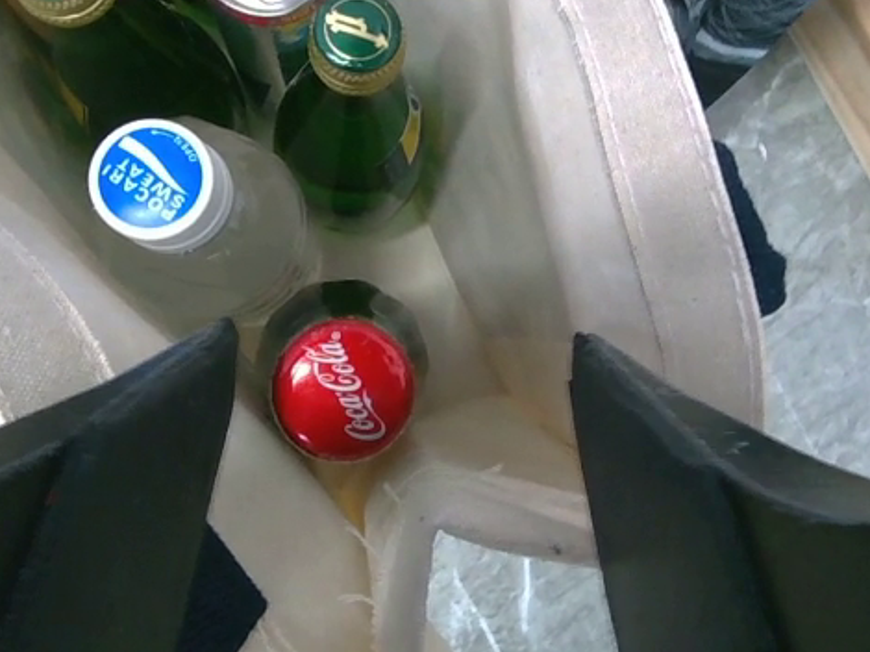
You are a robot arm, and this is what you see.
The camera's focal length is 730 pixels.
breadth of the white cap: 3 cm
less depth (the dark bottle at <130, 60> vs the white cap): The white cap
